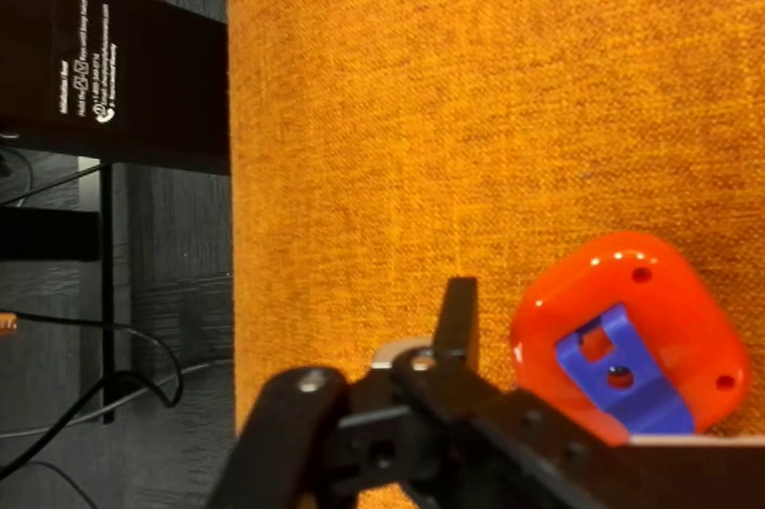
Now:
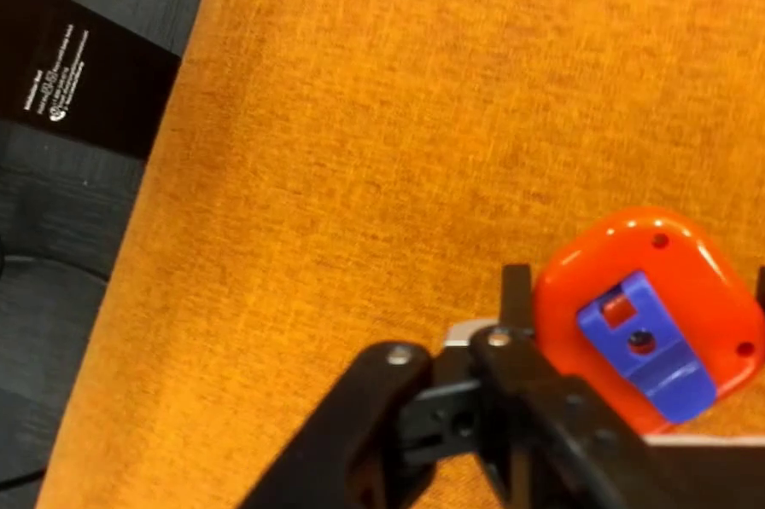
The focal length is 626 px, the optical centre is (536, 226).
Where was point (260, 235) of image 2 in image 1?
[377, 137]
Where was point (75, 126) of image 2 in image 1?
[133, 128]
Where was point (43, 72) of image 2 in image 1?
[69, 62]
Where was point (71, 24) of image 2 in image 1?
out of view
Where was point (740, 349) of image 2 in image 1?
moved
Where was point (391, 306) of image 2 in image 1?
[608, 142]
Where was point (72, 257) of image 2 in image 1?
hidden
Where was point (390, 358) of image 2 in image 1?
on the gripper
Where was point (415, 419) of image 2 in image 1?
on the gripper
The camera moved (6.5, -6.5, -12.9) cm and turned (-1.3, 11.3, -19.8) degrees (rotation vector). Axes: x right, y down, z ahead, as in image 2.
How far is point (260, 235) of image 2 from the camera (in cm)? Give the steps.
In image 1: (377, 137)
Lens distortion: small
Without the rotation = (377, 137) rotated by (1.3, -11.3, 19.8) degrees = (285, 42)
Shift in y = 42 - 235 = -193 px
Pixels from centre = 42 - 226 = -184 px
Depth = (focal length * move down - pixels from centre * move ahead) / shift = (626 * (-6.5) - (-184) * (-12.9)) / (-193) = (-4069 - 2373.6) / (-193) = -6442.6 / (-193) = 33.4 cm
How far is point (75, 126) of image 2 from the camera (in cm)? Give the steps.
In image 1: (133, 128)
Lens distortion: small
Without the rotation = (133, 128) rotated by (1.3, -11.3, 19.8) degrees = (3, -80)
Shift in y = -80 - 126 = -206 px
Pixels from centre = -80 - 226 = -306 px
Depth = (focal length * move down - pixels from centre * move ahead) / shift = (626 * (-6.5) - (-306) * (-12.9)) / (-206) = (-4069 - 3947.4) / (-206) = -8016.4 / (-206) = 38.9 cm
